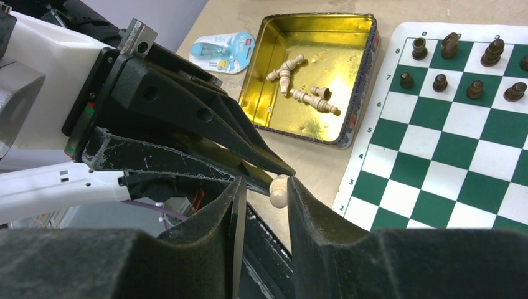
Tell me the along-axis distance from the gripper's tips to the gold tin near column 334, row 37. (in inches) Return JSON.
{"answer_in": 11.8}
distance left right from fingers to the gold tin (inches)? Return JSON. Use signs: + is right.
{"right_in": 3.9}
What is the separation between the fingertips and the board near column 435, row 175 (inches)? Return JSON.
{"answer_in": 10.0}
